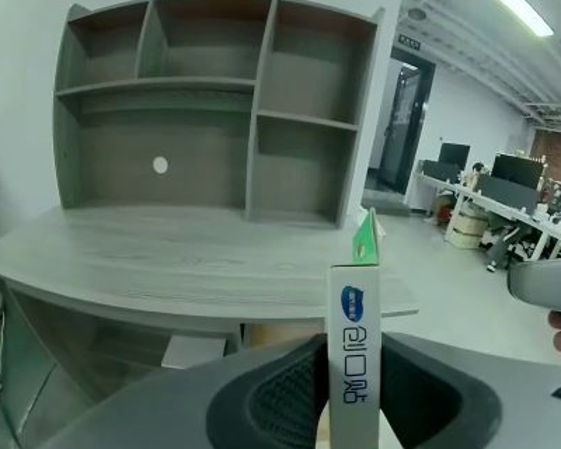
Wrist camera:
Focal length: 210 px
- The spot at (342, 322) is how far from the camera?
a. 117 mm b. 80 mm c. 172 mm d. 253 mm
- b.
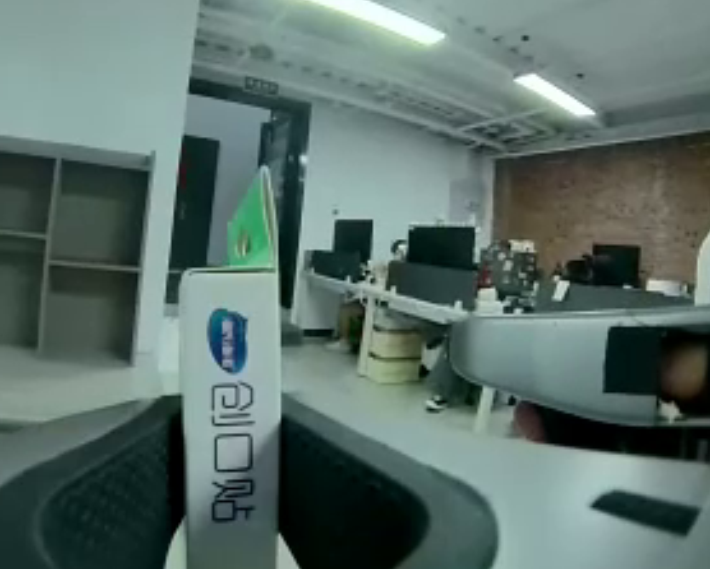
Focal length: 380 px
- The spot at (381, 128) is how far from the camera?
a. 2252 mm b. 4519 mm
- b.
